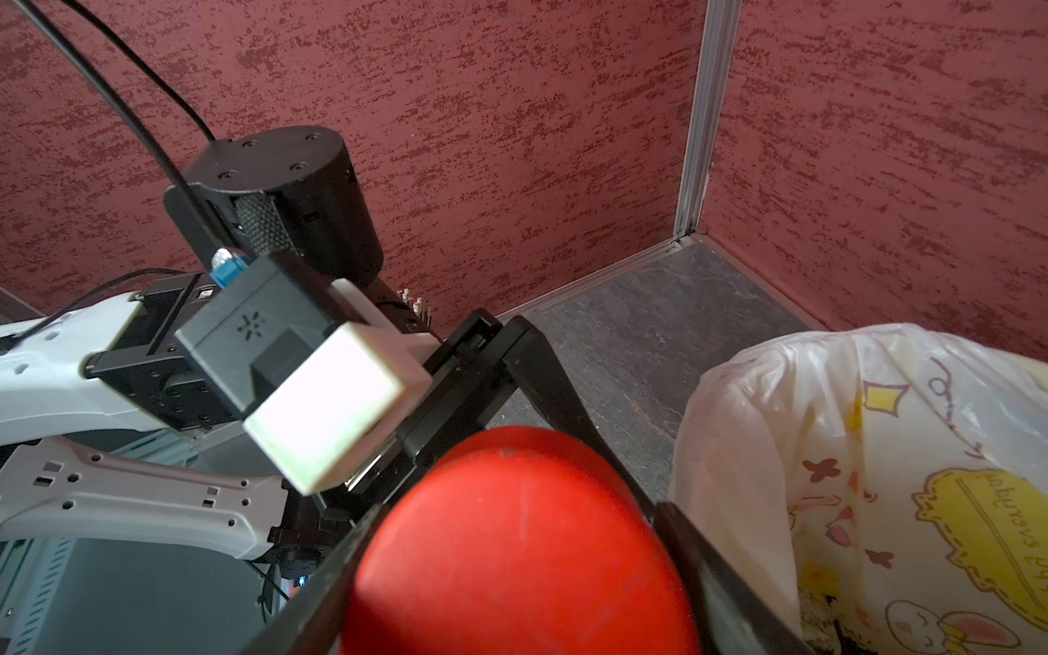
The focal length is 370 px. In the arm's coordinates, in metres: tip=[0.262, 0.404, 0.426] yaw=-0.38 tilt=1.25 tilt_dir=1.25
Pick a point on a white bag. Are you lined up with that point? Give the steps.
White bag: at (860, 458)
Where the gripper would land, going straight down: (520, 530)
Error right in the image ≈ 0.194 m
Error up in the image ≈ 0.080 m
Image right, in the arm's axes = (cos(yaw), sin(yaw)) = (cos(-0.38), sin(-0.38)) = (0.929, -0.371)
Image up, in the arm's axes = (-sin(yaw), cos(yaw)) = (0.371, 0.929)
Move = error right × image right + error up × image up = 0.194 × (0.929, -0.371) + 0.080 × (0.371, 0.929) = (0.210, 0.002) m
Goal = tip + move = (0.262, 0.404) + (0.210, 0.002) = (0.472, 0.406) m
Length of the move = √(0.210² + 0.002²) = 0.210 m
Lined up (within 0.02 m)? 0.210 ≥ 0.02, so no
